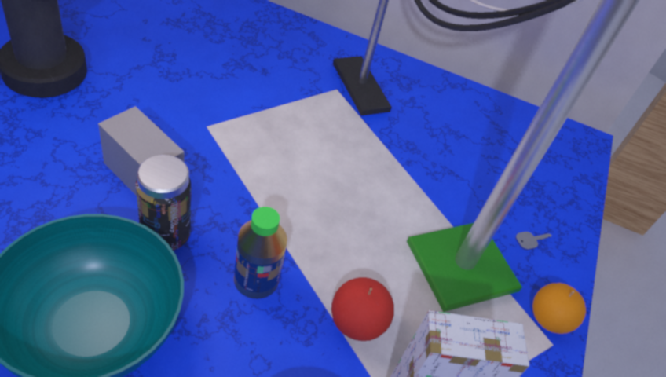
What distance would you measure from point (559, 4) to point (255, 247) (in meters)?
0.388

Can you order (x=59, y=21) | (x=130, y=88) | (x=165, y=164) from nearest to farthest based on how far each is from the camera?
(x=165, y=164) → (x=59, y=21) → (x=130, y=88)

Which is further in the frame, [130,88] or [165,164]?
[130,88]

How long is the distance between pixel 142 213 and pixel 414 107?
0.494 metres

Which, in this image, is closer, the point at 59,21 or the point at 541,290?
the point at 541,290

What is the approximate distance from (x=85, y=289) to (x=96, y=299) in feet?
0.059

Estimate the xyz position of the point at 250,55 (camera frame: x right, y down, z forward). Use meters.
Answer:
(-0.137, -0.220, 1.039)

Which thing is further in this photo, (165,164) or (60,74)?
(60,74)

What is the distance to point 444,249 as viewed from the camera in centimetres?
82.6

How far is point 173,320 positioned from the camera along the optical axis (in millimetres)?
635

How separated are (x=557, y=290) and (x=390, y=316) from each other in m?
0.217

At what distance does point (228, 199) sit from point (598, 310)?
58.38 inches

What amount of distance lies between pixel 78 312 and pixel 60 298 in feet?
0.091

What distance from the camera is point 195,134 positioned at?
0.902m

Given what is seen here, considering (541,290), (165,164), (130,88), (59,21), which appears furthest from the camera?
(130,88)

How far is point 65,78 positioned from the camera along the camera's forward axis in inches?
34.93

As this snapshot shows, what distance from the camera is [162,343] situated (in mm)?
627

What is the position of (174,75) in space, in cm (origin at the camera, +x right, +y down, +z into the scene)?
(-24.5, -17.6, 97.6)

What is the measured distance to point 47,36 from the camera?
0.852m

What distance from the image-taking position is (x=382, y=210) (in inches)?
34.25

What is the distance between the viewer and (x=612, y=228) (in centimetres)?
215.5

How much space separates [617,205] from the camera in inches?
83.06

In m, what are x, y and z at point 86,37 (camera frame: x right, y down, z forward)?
(-0.390, -0.239, 0.997)
